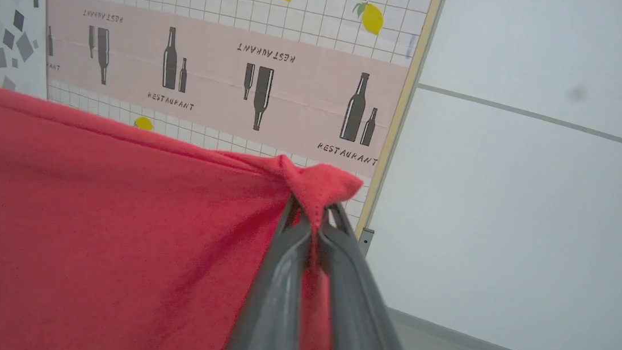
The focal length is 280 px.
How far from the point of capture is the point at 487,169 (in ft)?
2.798

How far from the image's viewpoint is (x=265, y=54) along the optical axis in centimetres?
76.9

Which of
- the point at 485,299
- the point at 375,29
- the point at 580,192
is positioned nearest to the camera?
the point at 375,29

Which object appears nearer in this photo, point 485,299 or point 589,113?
point 589,113

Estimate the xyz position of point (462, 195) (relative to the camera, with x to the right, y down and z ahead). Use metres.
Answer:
(0.477, 0.065, 0.892)

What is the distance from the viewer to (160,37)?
824mm

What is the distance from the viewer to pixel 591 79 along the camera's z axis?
2.394ft

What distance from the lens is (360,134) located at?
2.510 ft

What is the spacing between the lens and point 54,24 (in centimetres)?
89.9

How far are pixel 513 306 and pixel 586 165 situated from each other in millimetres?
508

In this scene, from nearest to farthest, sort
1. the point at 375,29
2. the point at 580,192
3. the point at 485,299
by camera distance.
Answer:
the point at 375,29
the point at 580,192
the point at 485,299

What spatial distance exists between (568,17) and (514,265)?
2.405ft

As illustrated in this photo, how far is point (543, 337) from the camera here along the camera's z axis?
959mm

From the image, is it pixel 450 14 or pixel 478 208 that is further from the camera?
pixel 478 208

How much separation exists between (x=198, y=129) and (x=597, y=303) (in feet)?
4.551

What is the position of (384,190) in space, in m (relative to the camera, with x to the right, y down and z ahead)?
(0.246, 0.052, 0.945)

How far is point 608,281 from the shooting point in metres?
0.860

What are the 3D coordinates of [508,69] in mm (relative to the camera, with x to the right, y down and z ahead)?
(549, -292, 767)

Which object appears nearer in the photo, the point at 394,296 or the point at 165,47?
the point at 165,47

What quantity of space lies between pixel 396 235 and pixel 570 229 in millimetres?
509

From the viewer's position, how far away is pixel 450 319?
40.26 inches

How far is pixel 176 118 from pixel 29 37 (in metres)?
0.648

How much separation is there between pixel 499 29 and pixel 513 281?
2.567 feet
